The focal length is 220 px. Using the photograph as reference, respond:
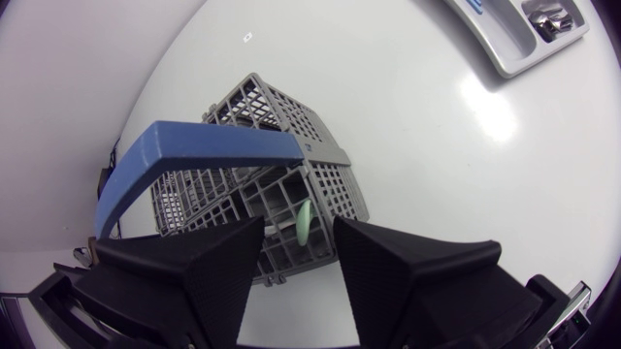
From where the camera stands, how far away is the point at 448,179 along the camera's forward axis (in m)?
0.190

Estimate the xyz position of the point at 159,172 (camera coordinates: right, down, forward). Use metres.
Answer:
(-0.053, 0.003, 0.070)

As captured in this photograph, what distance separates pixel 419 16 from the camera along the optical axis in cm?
20.0

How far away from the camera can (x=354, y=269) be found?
0.095m

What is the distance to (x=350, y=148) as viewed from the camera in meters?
0.243

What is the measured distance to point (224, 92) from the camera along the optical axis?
13.67 inches

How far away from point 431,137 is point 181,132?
22.0 centimetres

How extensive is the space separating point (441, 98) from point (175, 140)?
0.239 m

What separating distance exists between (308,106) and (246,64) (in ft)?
0.467

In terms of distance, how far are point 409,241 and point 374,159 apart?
0.168 metres

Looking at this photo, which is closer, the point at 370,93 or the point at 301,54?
the point at 370,93

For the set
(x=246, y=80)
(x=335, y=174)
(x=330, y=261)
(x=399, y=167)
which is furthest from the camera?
(x=399, y=167)

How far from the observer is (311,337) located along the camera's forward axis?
0.254 meters

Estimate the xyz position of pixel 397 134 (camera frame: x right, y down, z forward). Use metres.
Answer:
(0.102, -0.031, 0.219)

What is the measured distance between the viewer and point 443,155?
19.4 cm

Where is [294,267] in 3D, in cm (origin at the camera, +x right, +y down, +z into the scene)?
(-0.5, 6.8, 13.4)

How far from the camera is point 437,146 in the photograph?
19.8 centimetres

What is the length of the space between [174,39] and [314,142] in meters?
0.600

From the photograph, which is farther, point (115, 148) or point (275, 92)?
point (115, 148)

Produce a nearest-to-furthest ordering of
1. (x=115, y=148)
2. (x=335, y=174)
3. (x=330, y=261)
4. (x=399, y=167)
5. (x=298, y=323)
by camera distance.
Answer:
(x=330, y=261) → (x=335, y=174) → (x=399, y=167) → (x=298, y=323) → (x=115, y=148)

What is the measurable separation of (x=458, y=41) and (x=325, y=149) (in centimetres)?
20.9

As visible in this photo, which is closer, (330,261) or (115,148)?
(330,261)

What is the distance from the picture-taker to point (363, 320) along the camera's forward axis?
8.1 cm
